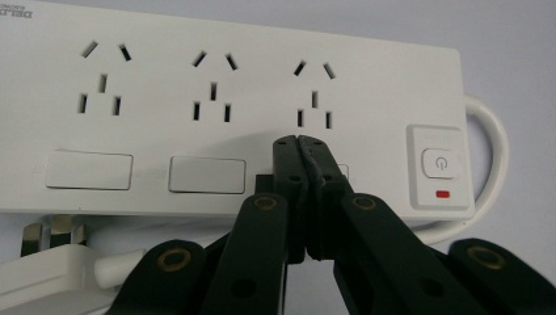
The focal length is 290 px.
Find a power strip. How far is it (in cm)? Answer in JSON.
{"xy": [154, 101], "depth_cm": 11.5}
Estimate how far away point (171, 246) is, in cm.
6.3
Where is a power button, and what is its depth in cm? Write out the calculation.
Pixel: (441, 163)
Endpoints: (441, 150), (441, 177)
Size in pixels = 177 - 150 = 27 px
Actual size ≈ 1.3 cm
Depth = focal length × actual size / size in pixels = 290 × 1.3 / 27 = 14.0 cm
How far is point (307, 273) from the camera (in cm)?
13.6
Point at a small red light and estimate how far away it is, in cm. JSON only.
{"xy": [442, 193], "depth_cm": 12.5}
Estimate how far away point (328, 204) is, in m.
0.077
